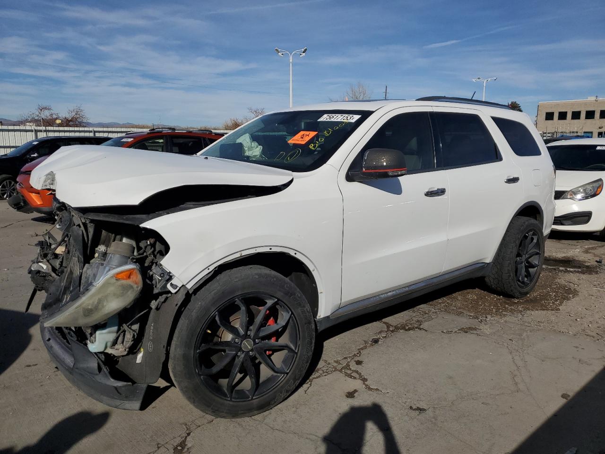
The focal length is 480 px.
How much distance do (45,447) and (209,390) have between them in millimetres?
926

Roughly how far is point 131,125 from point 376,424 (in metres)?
41.1

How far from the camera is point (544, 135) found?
4497cm

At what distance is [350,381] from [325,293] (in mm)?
680

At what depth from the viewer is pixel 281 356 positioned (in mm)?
3090

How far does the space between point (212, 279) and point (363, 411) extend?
127 centimetres

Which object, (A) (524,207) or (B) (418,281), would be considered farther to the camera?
(A) (524,207)

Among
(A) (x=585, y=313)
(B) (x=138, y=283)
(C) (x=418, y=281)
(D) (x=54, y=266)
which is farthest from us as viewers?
(A) (x=585, y=313)

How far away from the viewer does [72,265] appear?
9.51ft

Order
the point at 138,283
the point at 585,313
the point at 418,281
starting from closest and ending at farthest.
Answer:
the point at 138,283 → the point at 418,281 → the point at 585,313

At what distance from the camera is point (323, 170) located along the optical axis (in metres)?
3.19

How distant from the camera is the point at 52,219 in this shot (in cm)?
930

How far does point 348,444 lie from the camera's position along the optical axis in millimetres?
2699

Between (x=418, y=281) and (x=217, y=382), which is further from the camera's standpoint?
(x=418, y=281)

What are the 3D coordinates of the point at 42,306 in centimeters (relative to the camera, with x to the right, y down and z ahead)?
(-153, 47, 286)

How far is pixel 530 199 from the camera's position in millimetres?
4820

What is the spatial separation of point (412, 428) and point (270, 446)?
0.85m

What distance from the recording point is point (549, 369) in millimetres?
3570

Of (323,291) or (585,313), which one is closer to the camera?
(323,291)

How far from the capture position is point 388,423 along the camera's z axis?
9.48 feet

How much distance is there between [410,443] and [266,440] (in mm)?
802

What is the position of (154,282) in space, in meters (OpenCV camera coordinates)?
(-0.78, 0.29, 2.55)

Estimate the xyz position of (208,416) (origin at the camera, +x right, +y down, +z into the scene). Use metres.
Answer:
(-0.57, 1.15, 2.94)
